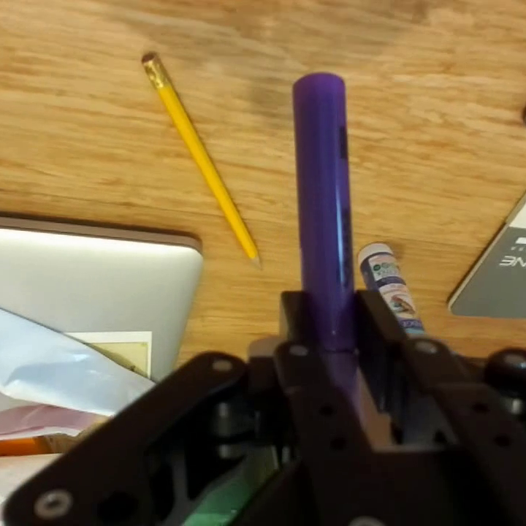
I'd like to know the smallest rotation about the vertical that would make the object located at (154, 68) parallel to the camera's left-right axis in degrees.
62°

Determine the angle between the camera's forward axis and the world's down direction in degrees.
47°

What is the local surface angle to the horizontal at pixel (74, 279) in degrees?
2°

